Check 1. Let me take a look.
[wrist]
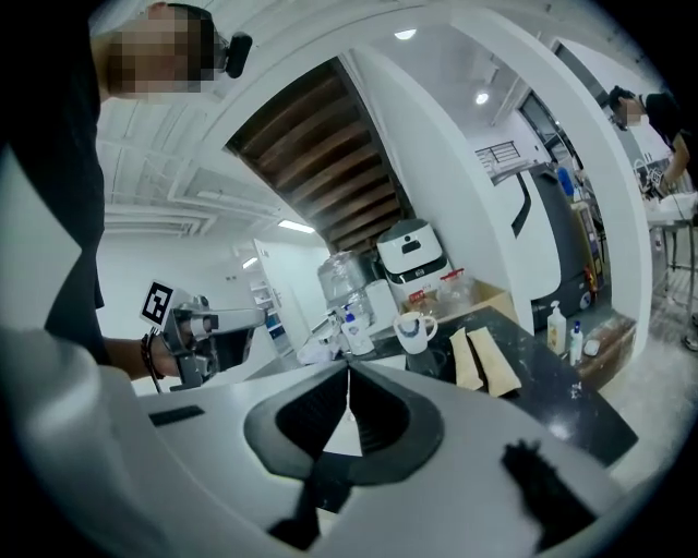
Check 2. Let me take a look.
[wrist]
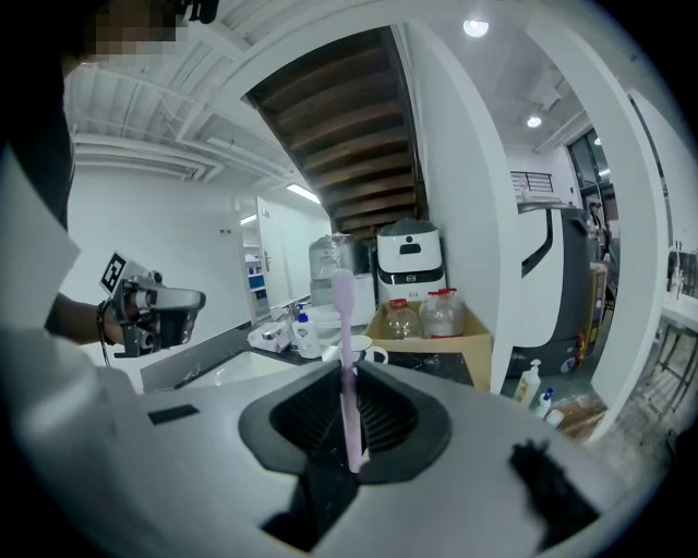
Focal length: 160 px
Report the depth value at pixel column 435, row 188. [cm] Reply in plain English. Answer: 142 centimeters or so.
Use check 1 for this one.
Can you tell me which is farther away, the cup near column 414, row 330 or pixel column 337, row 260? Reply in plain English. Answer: Pixel column 337, row 260 is farther.
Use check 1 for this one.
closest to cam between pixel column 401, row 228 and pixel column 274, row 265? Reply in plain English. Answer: Pixel column 401, row 228 is nearer.
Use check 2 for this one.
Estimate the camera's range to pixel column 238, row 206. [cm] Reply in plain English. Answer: Estimated at 219 centimeters.
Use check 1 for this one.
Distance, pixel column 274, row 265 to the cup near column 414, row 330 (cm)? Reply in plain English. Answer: It comes to 292 centimeters.
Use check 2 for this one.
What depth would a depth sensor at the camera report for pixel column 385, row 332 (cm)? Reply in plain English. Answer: Pixel column 385, row 332 sits about 101 centimeters away.
